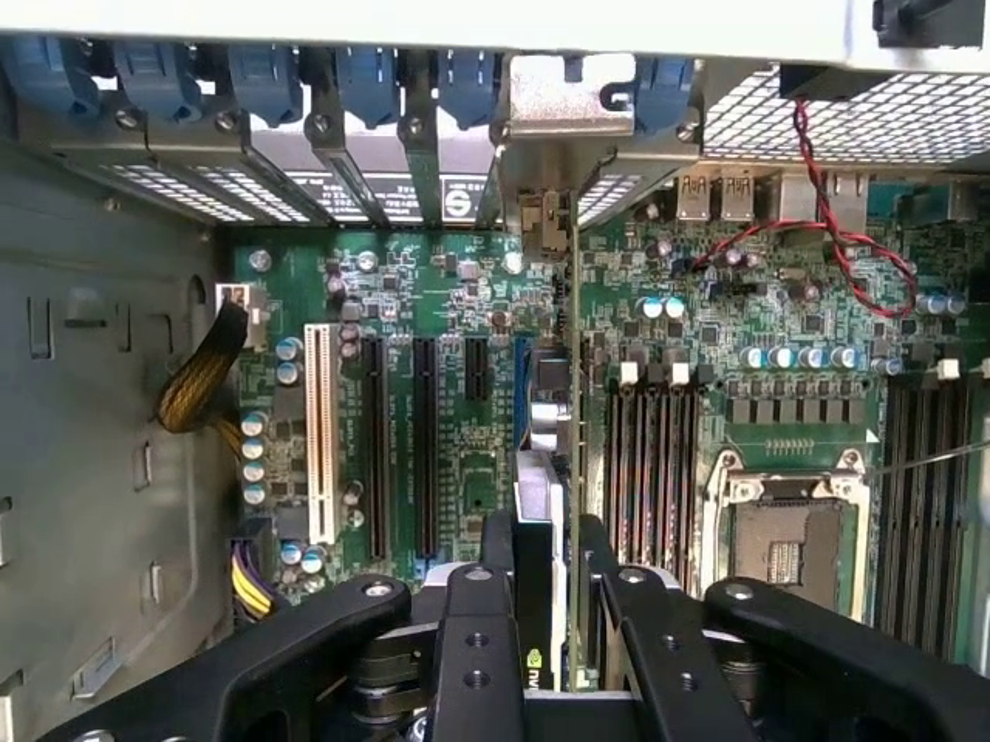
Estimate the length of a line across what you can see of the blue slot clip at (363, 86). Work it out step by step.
Real size ~ 1.2 cm
Opposite edges: (338, 89), (398, 83)
Size in the image = sqrt((398 - 338)**2 + (89 - 83)**2) = 60 px
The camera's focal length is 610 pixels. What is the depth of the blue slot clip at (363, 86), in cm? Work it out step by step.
Depth = focal length * real size / size in the image = 610 * 1.2 / 60 = 12.2 cm
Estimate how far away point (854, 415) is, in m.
0.257
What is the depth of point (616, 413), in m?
0.253
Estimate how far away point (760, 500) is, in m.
0.261
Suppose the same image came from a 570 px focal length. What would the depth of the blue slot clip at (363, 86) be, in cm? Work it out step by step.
Depth = focal length * real size / size in the image = 570 * 1.2 / 60 = 11.4 cm
